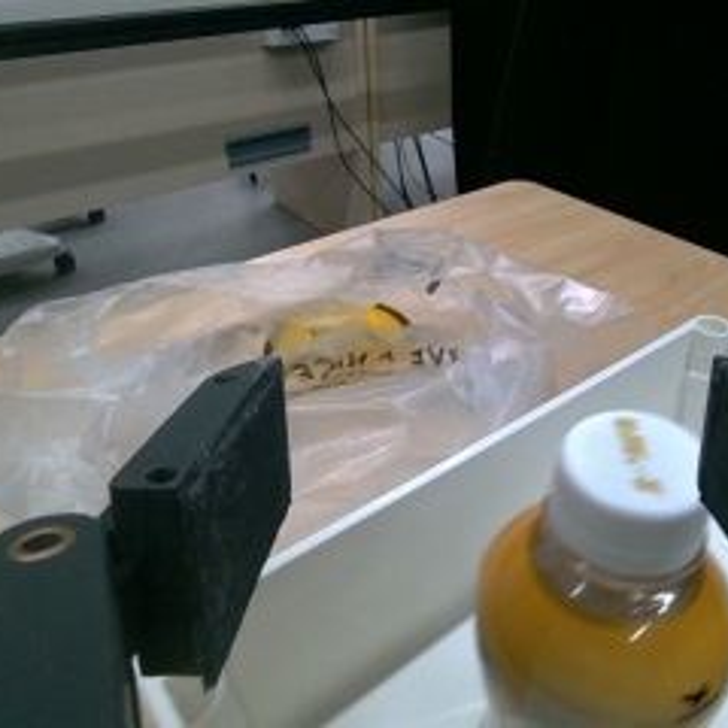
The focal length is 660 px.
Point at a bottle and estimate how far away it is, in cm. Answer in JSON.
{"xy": [611, 608], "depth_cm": 13.1}
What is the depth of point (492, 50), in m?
1.42
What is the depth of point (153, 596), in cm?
7.0
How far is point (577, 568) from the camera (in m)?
0.13
